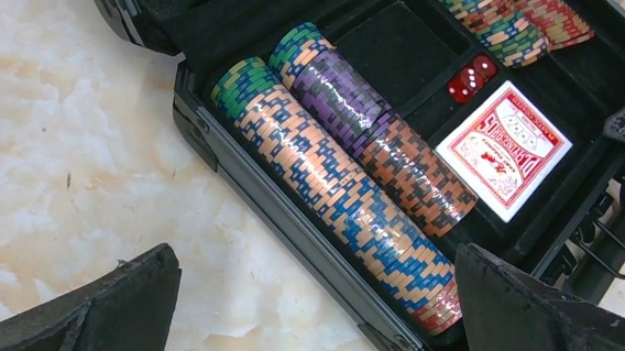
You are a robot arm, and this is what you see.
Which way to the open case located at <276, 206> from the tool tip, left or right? left
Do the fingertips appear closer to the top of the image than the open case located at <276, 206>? no
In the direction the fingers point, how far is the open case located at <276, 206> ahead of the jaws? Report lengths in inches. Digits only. 2.9
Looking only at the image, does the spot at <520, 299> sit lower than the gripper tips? yes
